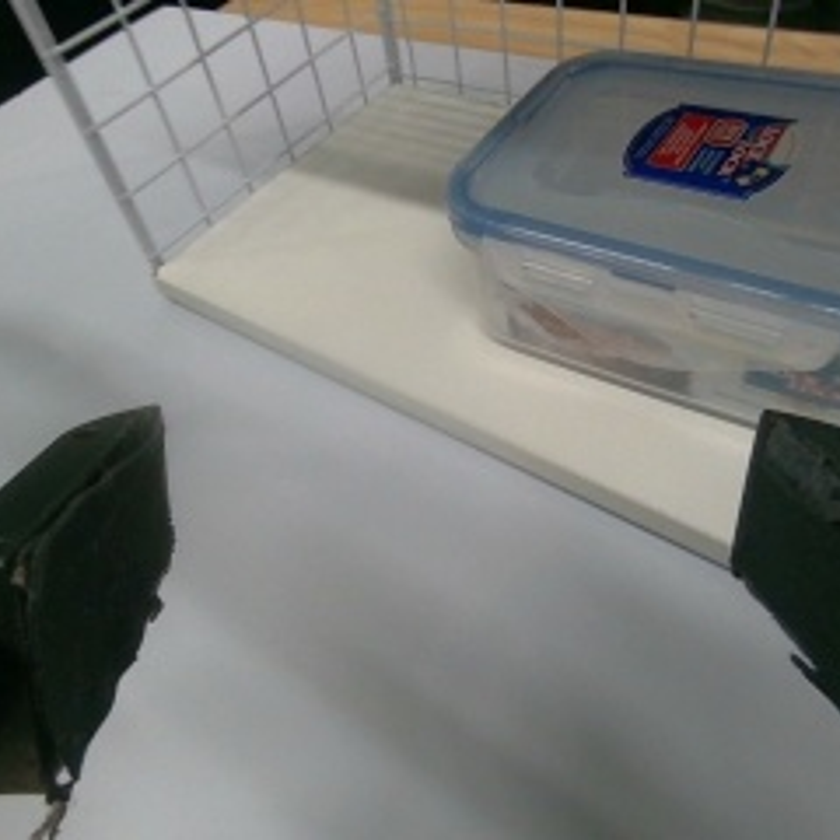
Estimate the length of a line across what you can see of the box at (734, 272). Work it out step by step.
Actual size ≈ 9.5 cm
Edge pixels: (719, 412), (757, 71)
Size in pixels = sqrt((757 - 719)^2 + (412 - 71)^2) = 343 px
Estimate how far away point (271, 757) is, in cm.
17.8
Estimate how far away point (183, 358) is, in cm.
27.8
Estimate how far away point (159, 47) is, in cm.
48.2
